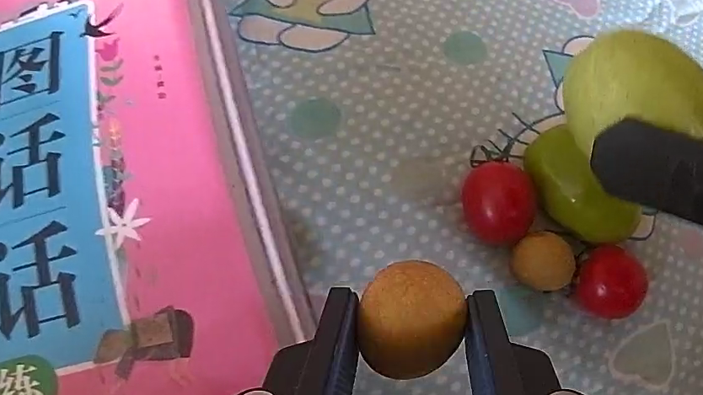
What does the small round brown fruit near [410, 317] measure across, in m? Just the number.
0.02

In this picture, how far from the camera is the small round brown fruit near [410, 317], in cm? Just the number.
11

